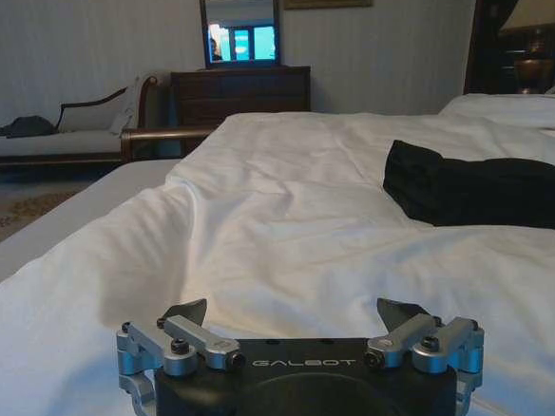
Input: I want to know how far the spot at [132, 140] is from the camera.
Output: That's 5.9 feet.
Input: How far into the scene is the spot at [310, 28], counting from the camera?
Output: That's 11.3 feet.
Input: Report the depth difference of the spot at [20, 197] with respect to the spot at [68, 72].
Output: My estimate is -2.0 feet.
